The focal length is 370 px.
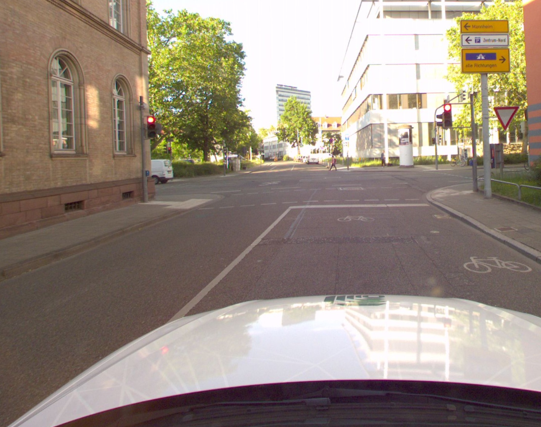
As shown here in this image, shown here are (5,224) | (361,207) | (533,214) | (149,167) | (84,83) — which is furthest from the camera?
(149,167)

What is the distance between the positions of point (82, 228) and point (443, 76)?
37012 millimetres

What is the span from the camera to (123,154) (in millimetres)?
14680

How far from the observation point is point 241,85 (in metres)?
36.1

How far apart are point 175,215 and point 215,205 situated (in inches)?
77.2

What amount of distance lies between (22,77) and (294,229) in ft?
23.8

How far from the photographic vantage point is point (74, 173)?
11.7 m

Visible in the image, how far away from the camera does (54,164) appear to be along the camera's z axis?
10.8 meters

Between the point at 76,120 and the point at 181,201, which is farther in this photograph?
the point at 181,201

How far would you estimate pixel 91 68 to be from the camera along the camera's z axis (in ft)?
40.0

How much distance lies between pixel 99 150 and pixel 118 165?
115 centimetres

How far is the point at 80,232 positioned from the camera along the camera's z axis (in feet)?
31.8

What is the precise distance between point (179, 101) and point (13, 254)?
112ft

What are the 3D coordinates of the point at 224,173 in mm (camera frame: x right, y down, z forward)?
(-4153, -4031, 38204)

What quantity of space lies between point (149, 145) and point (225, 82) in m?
19.1

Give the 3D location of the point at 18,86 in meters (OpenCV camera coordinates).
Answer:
(-5.58, -2.94, 9.54)

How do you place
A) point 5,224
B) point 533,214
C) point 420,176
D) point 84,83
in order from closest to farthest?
1. point 533,214
2. point 5,224
3. point 84,83
4. point 420,176

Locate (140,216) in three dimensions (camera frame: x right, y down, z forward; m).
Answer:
(-3.47, 0.00, 11.61)

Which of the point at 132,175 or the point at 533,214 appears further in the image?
the point at 132,175

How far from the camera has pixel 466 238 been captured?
21.0 feet

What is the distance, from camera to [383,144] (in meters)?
44.5

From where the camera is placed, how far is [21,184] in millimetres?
9838

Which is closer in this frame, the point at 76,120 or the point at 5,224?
the point at 5,224
